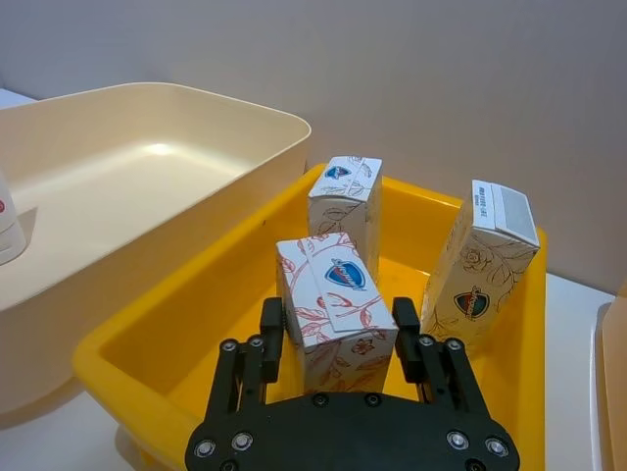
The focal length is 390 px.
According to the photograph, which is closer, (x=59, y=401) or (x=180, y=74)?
(x=59, y=401)

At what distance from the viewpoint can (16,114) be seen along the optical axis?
1.161 ft

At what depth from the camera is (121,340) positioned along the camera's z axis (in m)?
0.168

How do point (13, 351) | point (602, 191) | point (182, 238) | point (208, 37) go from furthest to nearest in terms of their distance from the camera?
1. point (208, 37)
2. point (602, 191)
3. point (182, 238)
4. point (13, 351)

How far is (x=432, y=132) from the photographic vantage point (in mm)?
344

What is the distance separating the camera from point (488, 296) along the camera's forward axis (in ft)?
0.724

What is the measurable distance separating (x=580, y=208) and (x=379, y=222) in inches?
7.15

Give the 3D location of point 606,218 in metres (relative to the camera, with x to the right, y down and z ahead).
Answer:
(0.237, -0.014, 0.310)

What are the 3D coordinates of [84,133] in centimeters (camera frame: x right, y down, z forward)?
(-24.9, -11.0, 41.2)

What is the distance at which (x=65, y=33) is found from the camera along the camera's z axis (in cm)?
51.2

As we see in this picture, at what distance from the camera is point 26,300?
0.166 m

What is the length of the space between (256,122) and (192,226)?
20.9cm

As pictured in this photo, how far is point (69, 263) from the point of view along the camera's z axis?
302mm

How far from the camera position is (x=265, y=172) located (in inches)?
11.97

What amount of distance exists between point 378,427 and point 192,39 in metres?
0.436

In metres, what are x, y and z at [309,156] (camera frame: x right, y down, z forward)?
(-0.007, -0.086, 0.419)

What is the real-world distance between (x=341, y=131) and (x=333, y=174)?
167 millimetres

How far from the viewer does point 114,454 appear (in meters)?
0.190

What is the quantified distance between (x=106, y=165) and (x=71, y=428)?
0.313 m

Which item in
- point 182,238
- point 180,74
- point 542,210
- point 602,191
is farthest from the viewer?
point 180,74

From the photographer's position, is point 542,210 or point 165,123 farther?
point 165,123

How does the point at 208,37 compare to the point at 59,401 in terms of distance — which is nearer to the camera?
the point at 59,401

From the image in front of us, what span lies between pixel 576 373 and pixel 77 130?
1.638 ft
